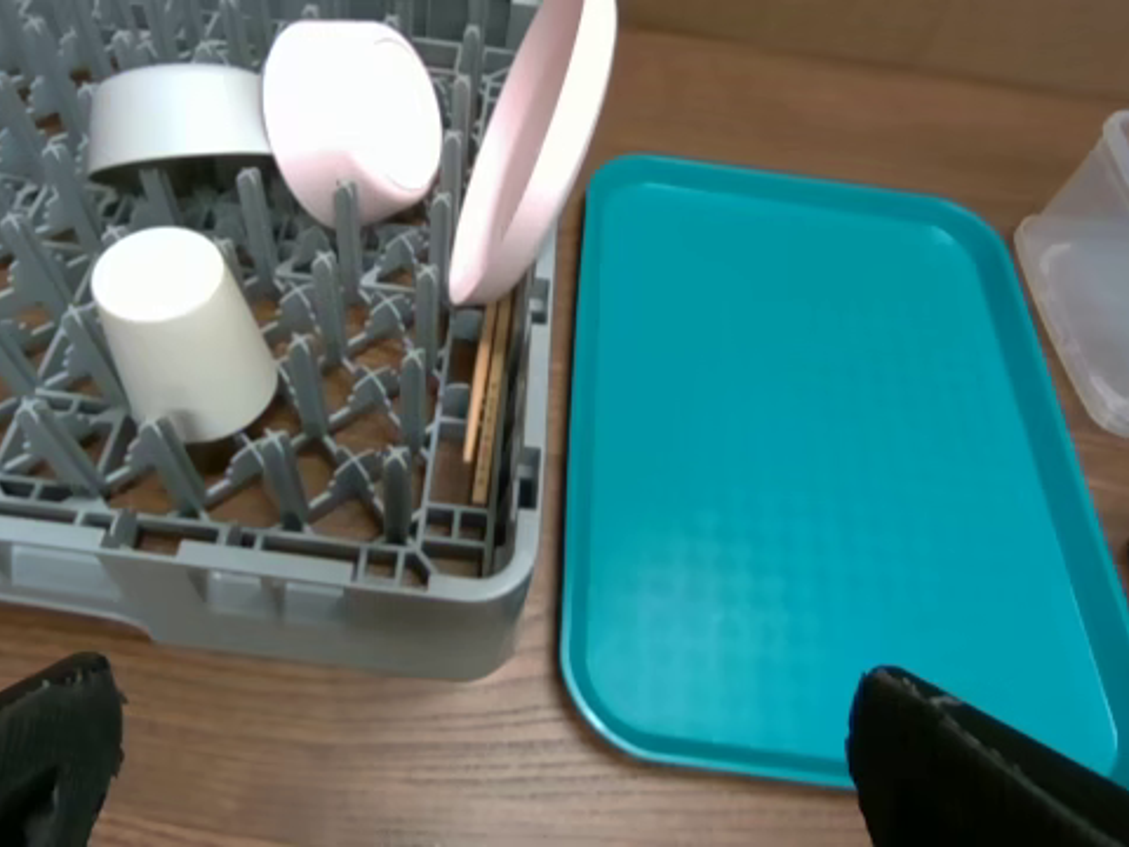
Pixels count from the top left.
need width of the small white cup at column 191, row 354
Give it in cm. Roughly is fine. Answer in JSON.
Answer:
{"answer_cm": 6}
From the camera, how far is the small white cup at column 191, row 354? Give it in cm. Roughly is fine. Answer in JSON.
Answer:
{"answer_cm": 34}
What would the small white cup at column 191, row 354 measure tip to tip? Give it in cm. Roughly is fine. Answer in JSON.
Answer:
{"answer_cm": 10}
